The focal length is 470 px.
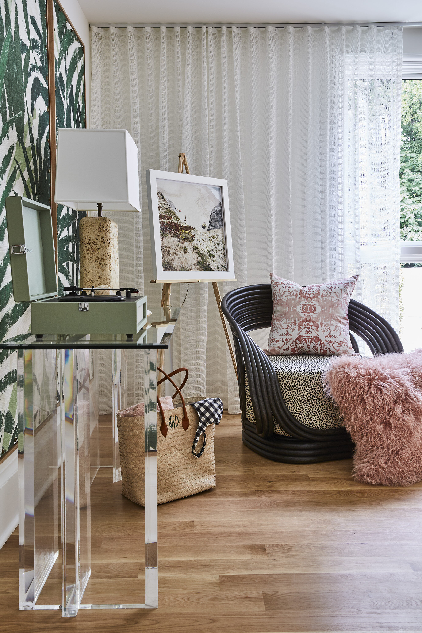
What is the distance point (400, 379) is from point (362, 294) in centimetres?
123

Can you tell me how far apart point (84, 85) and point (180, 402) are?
7.02 feet

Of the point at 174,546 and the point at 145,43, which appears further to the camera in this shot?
the point at 145,43

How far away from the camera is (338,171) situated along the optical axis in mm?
3195

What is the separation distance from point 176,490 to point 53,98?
1.93 meters

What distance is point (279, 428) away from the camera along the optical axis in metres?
2.40

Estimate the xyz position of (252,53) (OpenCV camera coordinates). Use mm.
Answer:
(277, -1762, 3129)

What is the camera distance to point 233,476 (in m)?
2.22

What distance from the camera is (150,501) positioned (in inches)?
51.5

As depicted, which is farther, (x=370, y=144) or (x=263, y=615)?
(x=370, y=144)

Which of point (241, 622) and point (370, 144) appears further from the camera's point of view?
point (370, 144)

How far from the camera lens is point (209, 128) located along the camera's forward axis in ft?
10.3

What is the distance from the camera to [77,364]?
4.65 feet

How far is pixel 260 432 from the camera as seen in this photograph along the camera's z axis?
238cm

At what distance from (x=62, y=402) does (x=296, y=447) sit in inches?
55.0

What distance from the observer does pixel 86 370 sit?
1.58 metres

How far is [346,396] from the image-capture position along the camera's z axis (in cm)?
216

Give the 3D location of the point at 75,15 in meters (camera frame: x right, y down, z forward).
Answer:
(-0.80, -1.76, 2.74)

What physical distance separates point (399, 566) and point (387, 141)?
2672mm

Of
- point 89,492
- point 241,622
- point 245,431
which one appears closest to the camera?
point 241,622

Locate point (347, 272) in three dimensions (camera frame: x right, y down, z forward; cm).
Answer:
(96, -31, 327)

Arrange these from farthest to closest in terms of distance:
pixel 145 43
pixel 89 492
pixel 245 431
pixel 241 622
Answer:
pixel 145 43, pixel 245 431, pixel 89 492, pixel 241 622

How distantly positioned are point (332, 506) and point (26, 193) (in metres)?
1.81
